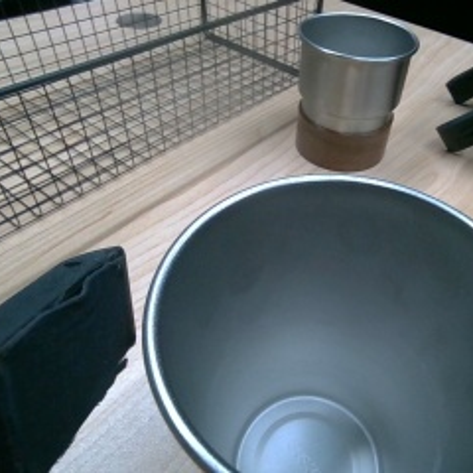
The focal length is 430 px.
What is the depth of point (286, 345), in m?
0.15
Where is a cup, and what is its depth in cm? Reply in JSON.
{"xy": [347, 117], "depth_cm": 28.0}
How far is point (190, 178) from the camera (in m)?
0.29
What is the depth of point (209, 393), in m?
0.13
